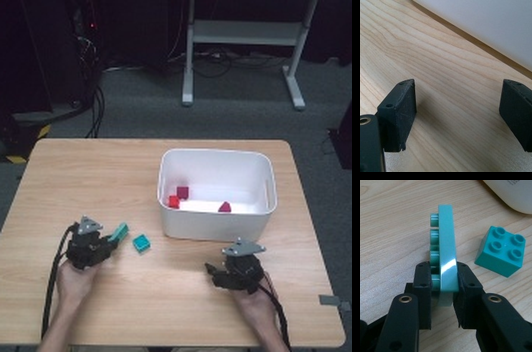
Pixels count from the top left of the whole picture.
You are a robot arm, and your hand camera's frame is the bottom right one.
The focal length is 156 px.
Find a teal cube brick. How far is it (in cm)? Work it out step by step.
Pixel: (500, 251)
Edges: (494, 271), (510, 232)
Size in pixels = sqrt((510 - 494)^2 + (271 - 232)^2) = 42 px
Physical size ≈ 3.6 cm
Depth = focal length * physical size / size in pixels = 156 * 3.6 / 42 = 13.4 cm
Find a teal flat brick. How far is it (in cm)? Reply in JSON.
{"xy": [447, 255], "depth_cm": 8.4}
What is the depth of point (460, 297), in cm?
7.7
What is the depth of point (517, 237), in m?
0.13
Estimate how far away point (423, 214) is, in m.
0.16
